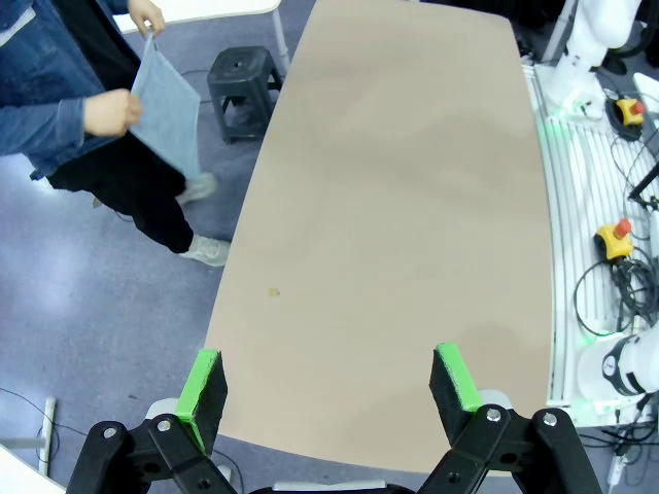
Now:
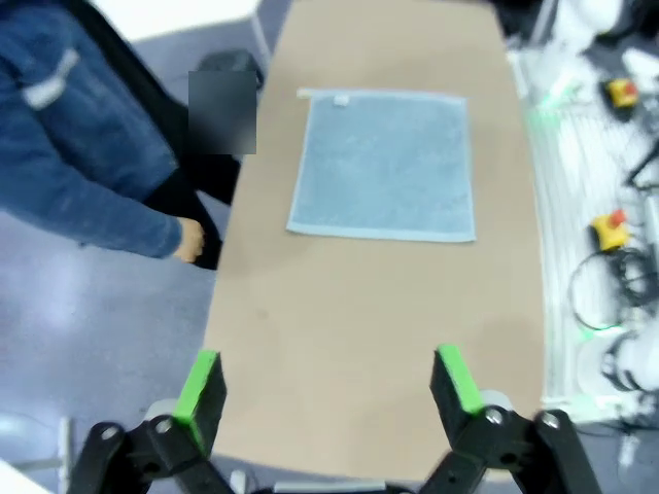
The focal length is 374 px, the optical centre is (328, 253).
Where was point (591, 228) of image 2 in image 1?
[598, 237]
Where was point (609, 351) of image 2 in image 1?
[611, 353]
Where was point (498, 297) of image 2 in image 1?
[508, 293]
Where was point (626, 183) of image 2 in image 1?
[633, 197]
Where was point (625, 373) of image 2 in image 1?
[627, 375]
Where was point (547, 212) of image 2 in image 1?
[555, 219]
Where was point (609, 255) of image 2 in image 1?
[614, 265]
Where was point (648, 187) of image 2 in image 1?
[654, 202]
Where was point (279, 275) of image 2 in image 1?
[292, 256]
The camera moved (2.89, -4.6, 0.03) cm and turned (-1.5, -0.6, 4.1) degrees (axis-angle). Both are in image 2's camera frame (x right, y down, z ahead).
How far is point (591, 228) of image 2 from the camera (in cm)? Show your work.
Match in image 1: (598, 237)
Lens distortion: too large to triangulate
Depth: about 75.7 cm
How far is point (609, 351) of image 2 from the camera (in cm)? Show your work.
Match in image 1: (611, 353)
Lens distortion: too large to triangulate
Depth: about 54.8 cm
